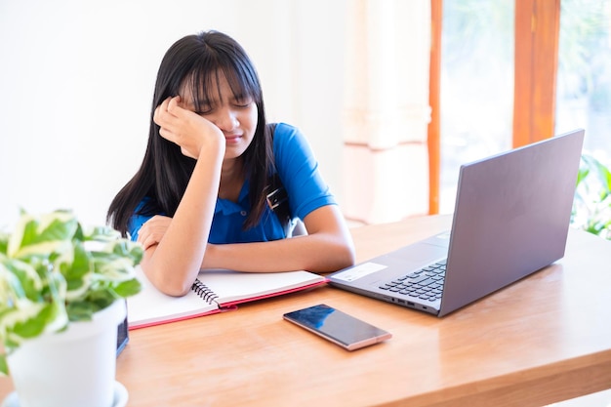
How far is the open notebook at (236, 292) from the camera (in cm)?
117.9
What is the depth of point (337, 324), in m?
1.016
